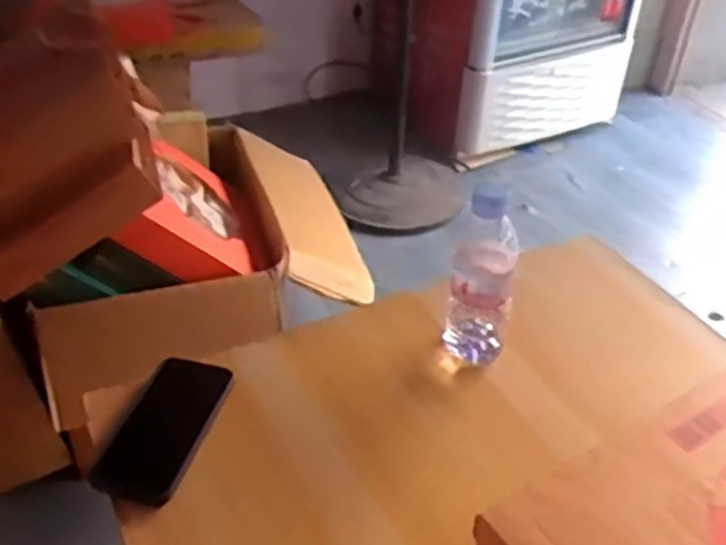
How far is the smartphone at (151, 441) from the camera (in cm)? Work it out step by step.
Opposite edges: (200, 361), (123, 500)
Physical size across the line of sight ≈ 14.0 cm
Apparent size = √((200 − 123)² + (500 − 361)²) = 159 px
Focal length ≈ 810 px
Distance from the camera = focal length × physical size / apparent size = 810 × 14.0 / 159 = 71.3 cm
